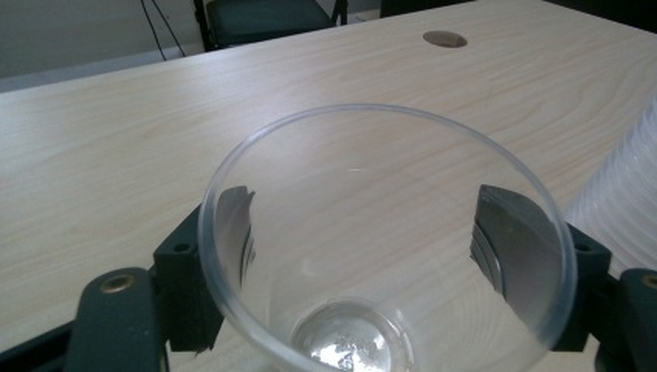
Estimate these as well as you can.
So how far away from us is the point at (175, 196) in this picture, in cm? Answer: Its depth is about 19.1 centimeters.
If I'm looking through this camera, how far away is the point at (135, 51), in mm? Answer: 1168 millimeters, roughly.
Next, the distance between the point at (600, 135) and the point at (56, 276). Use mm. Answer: 353 millimeters or so.
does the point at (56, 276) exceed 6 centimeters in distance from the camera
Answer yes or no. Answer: Yes.
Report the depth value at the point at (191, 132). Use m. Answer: 0.233 meters.
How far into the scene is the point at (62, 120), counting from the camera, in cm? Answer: 23.8 centimeters from the camera.
